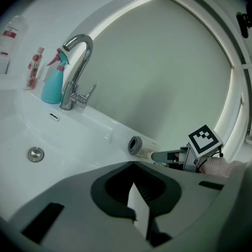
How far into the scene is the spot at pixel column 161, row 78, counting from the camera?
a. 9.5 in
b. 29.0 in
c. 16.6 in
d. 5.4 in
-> c.
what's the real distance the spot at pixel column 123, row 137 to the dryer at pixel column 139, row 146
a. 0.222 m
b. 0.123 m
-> b.
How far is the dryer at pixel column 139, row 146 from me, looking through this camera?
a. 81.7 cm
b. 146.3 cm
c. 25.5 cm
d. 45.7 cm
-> c.
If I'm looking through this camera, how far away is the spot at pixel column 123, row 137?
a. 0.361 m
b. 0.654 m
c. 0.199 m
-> a.
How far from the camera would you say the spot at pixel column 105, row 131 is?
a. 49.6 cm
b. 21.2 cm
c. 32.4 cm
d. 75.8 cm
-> c.
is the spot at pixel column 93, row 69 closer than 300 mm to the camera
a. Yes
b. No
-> b.
